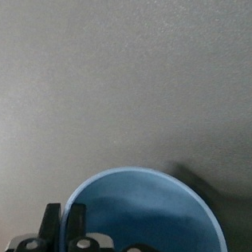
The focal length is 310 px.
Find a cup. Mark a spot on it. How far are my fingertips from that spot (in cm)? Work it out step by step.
Where the fingertips would meet: at (66, 235), depth: about 16.4 cm
Cup: at (155, 219), depth: about 17.1 cm
Ahead = object depth - fingertip depth = 17.1 - 16.4 = 0.7 cm
Right of the fingertips: about 4.8 cm
Down from the fingertips: about -0.6 cm
Total distance = sqrt(ahead^2 + right^2 + down^2) = sqrt(0.7^2 + 4.8^2 + (-0.6)^2) = 4.9 cm
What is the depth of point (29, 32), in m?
0.25
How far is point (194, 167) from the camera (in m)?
0.17
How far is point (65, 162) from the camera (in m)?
0.27
